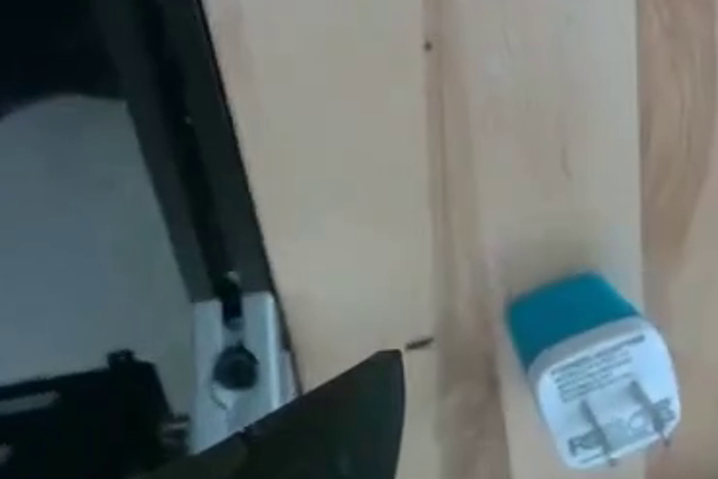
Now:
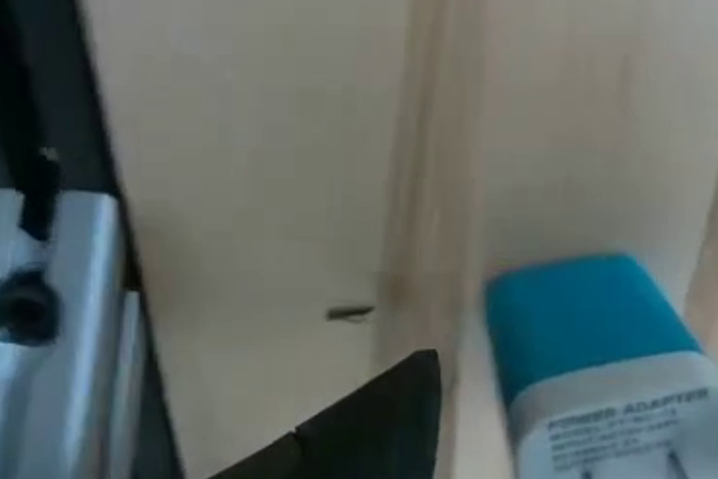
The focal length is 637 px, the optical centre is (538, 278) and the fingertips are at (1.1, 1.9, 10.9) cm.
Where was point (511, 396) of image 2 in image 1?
[528, 368]
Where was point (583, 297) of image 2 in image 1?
[566, 301]
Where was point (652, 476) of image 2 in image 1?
[626, 398]
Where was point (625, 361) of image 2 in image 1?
[592, 328]
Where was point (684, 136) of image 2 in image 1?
[611, 190]
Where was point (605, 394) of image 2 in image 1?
[582, 348]
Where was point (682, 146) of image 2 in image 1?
[612, 196]
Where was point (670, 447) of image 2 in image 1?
[631, 377]
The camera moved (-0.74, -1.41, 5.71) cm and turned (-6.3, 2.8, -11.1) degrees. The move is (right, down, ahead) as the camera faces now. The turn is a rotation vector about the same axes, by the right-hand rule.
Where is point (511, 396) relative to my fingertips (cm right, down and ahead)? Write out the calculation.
In image 1: (528, 368)
Lens distortion: small
Corrected for the turn = (528, 368) rotated by (6.3, -2.8, 11.1) degrees = (487, 291)
Shift in y = 291 - 396 = -105 px
Pixels from centre = 291 - 278 = 13 px
Depth = (focal length * move down - pixels from centre * move ahead) / shift = (637 * (-1.41) - 13 * 5.71) / (-105) = (-898.17 - 74.23) / (-105) = -972.4 / (-105) = 9.3 cm
Right of the camera = (x - centre x) * depth / focal length = (511 - 538) * 9.3 / 637 = -0.4 cm
Down from the camera = (y - centre y) * depth / focal length = (396 - 278) * 9.3 / 637 = 1.7 cm
From the fingertips = (right, down, depth) - fingertips = (-0.4, 1.7, 9.3) - (1.1, 1.9, 10.9) = (-1.5, -0.2, -1.6) cm
If I closed now, would that point be between the fingertips? yes
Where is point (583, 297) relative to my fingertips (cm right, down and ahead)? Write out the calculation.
In image 1: (566, 301)
Lens distortion: small
Corrected for the turn = (566, 301) rotated by (6.3, -2.8, 11.1) degrees = (537, 233)
Shift in y = 233 - 297 = -64 px
Pixels from centre = 233 - 278 = -45 px
Depth = (focal length * move down - pixels from centre * move ahead) / shift = (637 * (-1.41) - (-45) * 5.71) / (-64) = (-898.17 - (-256.95)) / (-64) = -641.22 / (-64) = 10.0 cm
Right of the camera = (x - centre x) * depth / focal length = (583 - 538) * 10.0 / 637 = 0.7 cm
Down from the camera = (y - centre y) * depth / focal length = (297 - 278) * 10.0 / 637 = 0.3 cm
From the fingertips = (right, down, depth) - fingertips = (0.7, 0.3, 10.0) - (1.1, 1.9, 10.9) = (-0.4, -1.6, -0.9) cm
If I closed now, would that point be between the fingertips? maybe
